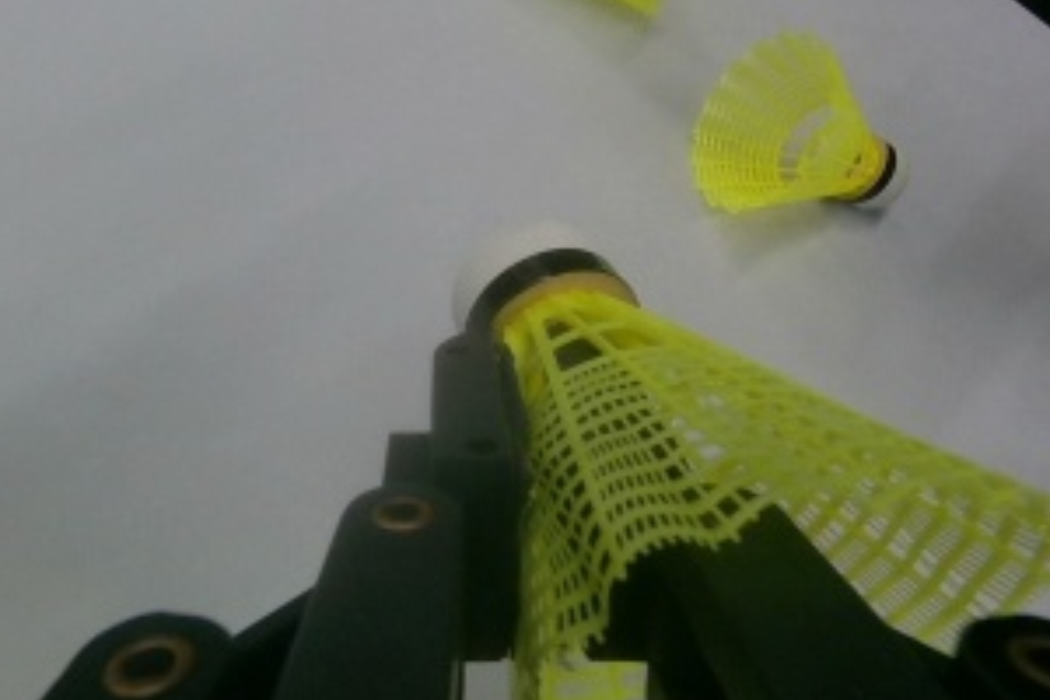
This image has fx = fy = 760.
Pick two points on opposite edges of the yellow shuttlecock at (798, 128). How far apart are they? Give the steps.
Real span ~ 5.7 cm
Edge pixels: (796, 33), (800, 197)
Apparent span = sqrt((800 - 796)**2 + (197 - 33)**2) = 164 px
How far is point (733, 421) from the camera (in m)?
0.08
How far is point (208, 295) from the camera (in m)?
0.23
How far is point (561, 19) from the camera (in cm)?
32.0
